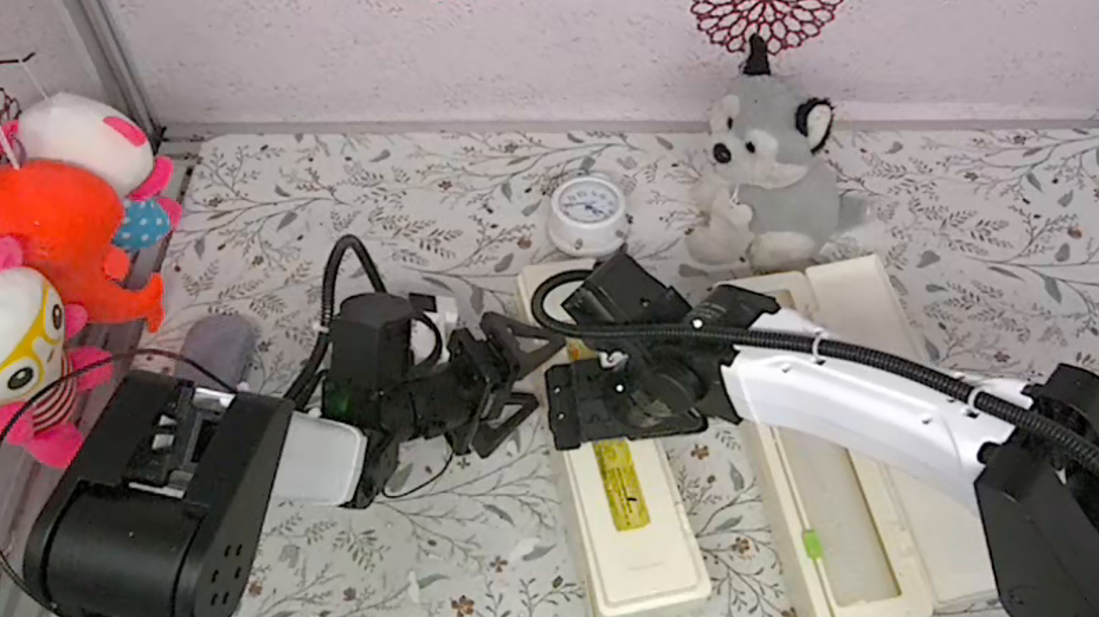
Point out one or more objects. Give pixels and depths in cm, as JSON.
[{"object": "white pink plush top", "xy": [89, 134], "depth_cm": 96.5}, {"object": "red plush toy", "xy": [61, 217], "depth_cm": 89.0}]
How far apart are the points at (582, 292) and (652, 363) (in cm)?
7.9
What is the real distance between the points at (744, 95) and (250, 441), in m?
0.602
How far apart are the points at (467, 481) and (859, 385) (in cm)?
48.1
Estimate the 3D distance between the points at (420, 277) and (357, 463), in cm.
40.0
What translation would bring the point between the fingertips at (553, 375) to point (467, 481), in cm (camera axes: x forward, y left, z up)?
0.1, 8.0, -9.8
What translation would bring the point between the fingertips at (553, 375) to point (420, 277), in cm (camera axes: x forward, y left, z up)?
15.2, 14.8, 8.4
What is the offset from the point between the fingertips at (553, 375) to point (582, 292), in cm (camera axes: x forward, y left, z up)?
-22.0, -2.9, 9.1
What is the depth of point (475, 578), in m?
0.896
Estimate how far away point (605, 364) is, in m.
0.829
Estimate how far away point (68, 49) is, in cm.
112.6
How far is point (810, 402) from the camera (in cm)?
60.4
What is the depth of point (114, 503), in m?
0.516
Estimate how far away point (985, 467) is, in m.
0.507
